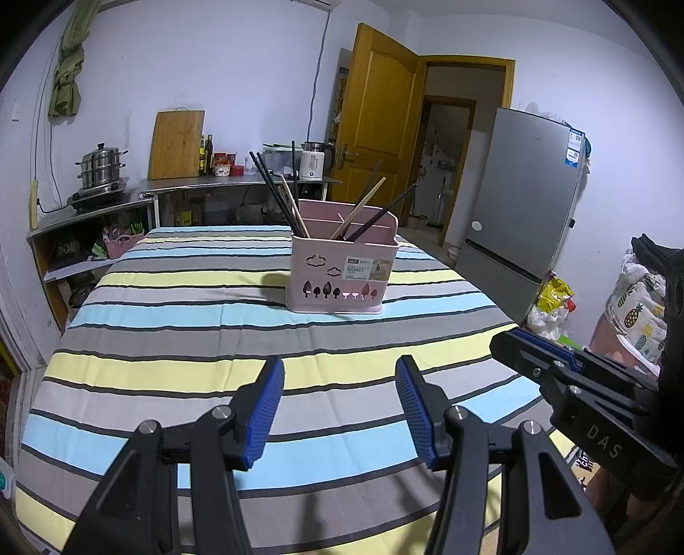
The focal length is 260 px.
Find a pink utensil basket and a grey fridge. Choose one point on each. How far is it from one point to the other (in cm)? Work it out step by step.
Pink utensil basket: pixel (333, 276), depth ~ 35.3 cm
Grey fridge: pixel (521, 220), depth ~ 99.4 cm
Offset across the image ~ 93.3 cm
Depth offset = 99.4 - 35.3 = 64.1 cm
Total distance = sqrt(offset across the image**2 + depth offset**2) = sqrt(93.3**2 + 64.1**2) = 113.2 cm
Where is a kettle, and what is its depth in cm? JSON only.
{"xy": [316, 155], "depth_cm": 137.8}
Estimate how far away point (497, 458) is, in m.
0.060
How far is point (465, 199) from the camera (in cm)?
276.7
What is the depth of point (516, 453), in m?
0.056
